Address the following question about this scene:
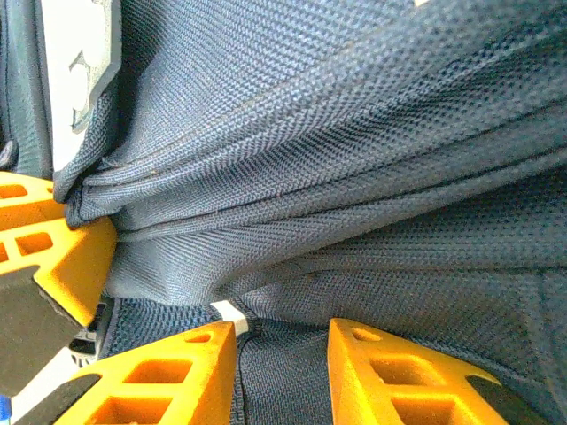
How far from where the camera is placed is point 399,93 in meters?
0.047

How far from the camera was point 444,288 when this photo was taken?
0.067 metres

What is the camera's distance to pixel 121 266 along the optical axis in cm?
11.0

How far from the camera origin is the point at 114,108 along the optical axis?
91 millimetres

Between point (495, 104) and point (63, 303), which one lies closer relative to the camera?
point (495, 104)

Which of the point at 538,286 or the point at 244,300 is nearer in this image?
the point at 538,286

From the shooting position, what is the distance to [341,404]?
0.078 m

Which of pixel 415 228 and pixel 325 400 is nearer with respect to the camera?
pixel 415 228

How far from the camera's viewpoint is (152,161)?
7.5 centimetres

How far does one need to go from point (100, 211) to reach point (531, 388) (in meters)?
0.108

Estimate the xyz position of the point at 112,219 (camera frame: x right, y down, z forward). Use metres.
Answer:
(-0.056, 0.002, 0.111)

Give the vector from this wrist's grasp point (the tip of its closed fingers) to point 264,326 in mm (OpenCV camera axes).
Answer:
(-7, -1, 11)

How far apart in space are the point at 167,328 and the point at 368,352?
73 mm

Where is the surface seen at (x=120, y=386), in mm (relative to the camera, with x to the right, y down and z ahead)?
(-29, 31, 60)

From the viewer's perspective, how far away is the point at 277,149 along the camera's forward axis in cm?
6.2

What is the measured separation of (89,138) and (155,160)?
2.8cm

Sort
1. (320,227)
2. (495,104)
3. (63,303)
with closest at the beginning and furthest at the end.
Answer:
(495,104)
(320,227)
(63,303)

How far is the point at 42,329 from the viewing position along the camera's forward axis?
89mm

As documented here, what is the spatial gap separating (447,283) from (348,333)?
2.7 cm

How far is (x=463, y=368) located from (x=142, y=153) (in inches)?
3.24

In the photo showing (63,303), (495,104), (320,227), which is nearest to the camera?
(495,104)

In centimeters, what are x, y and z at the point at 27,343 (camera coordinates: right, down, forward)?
(-6.6, 3.4, 8.7)

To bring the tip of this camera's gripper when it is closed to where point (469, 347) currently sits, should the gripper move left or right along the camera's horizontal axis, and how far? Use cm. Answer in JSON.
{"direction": "right", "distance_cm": 3.6}

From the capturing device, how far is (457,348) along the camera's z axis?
0.071m

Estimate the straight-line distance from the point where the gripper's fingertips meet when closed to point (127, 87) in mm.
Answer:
83
